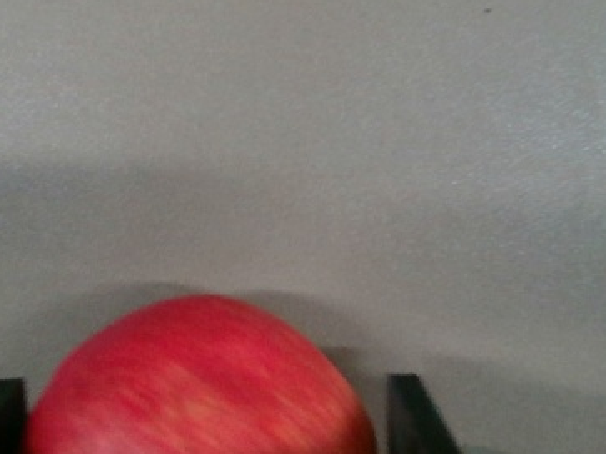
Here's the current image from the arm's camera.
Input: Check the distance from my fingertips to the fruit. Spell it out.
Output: Five centimetres.
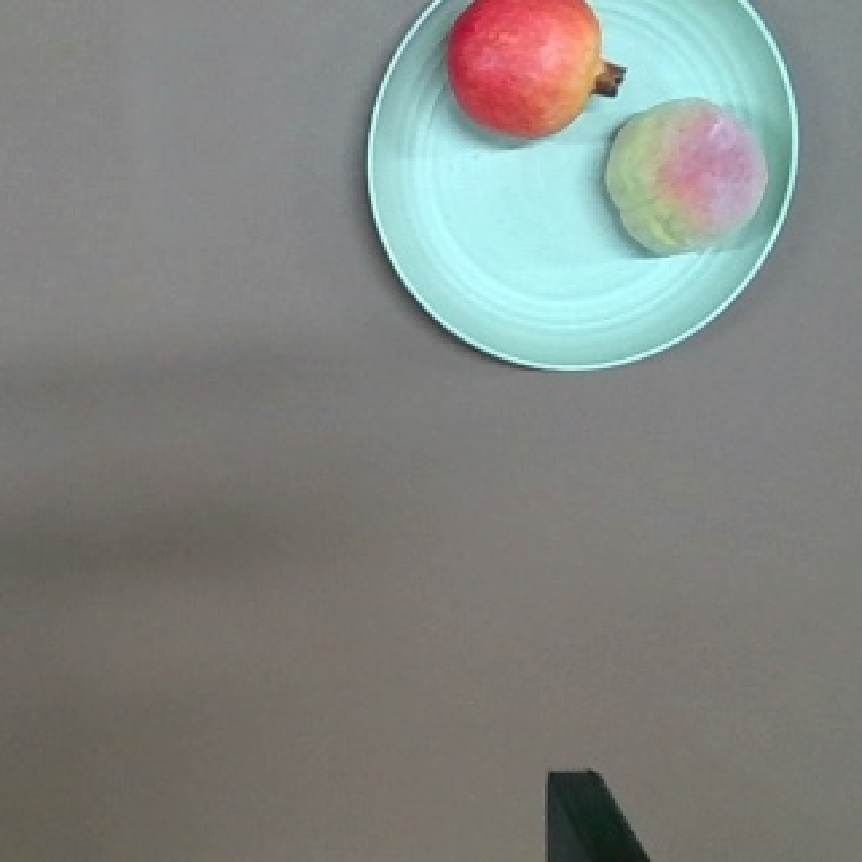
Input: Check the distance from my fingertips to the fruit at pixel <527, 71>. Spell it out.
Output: Forty-two centimetres.
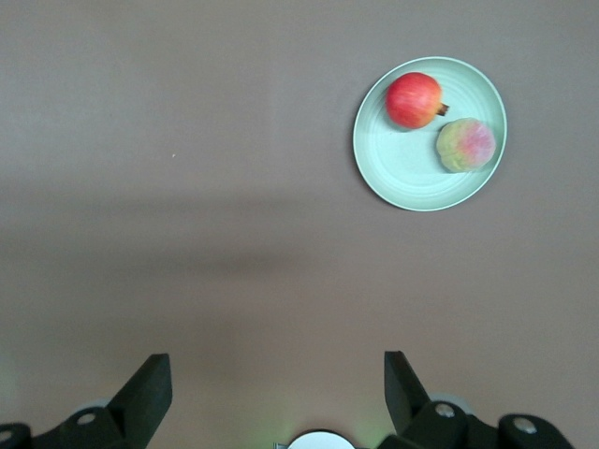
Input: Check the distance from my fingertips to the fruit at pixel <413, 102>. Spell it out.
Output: Forty-two centimetres.
